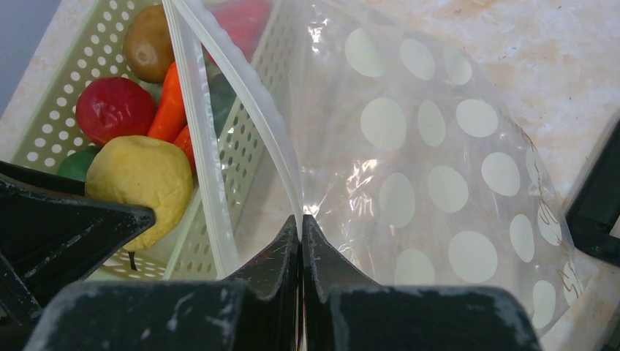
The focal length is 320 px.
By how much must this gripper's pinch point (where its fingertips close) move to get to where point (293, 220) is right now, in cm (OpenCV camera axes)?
(-0.3, -0.3, -1.6)

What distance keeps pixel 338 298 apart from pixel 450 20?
35.4 centimetres

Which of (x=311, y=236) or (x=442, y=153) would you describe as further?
(x=442, y=153)

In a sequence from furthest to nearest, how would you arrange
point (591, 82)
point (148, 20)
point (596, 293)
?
point (148, 20) → point (591, 82) → point (596, 293)

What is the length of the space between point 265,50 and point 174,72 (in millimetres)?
121

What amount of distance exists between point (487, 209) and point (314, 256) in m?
0.225

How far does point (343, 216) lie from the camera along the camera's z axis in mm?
295

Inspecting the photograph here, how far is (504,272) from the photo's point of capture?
25.1 cm

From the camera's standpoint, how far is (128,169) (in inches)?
8.52

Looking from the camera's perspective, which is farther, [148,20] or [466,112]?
[148,20]

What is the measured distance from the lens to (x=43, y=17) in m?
0.482

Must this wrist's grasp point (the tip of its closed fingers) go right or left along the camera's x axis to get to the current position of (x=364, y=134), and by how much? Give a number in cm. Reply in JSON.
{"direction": "right", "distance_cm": 5.6}

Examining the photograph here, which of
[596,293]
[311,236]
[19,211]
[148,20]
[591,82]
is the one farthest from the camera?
[148,20]

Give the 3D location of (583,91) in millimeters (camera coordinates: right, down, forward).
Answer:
(236, -75, 271)

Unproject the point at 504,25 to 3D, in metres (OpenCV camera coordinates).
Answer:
(0.186, -0.146, 0.299)

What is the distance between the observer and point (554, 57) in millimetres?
282

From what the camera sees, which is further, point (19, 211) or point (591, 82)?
point (591, 82)

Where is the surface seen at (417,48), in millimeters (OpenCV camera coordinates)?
(104, -125, 304)

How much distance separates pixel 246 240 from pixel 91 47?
25.4 cm

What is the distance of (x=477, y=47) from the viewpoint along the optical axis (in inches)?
11.85

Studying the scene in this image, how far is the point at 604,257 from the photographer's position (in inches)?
8.83

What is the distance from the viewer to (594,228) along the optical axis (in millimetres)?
232

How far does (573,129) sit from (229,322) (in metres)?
0.335

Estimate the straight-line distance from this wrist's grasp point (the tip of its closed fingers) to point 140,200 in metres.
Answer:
0.130

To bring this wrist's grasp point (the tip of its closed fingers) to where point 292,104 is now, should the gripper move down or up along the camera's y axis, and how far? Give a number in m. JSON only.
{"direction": "up", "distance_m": 0.095}

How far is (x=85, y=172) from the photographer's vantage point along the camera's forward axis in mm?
296

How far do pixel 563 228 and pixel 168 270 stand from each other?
0.304 meters
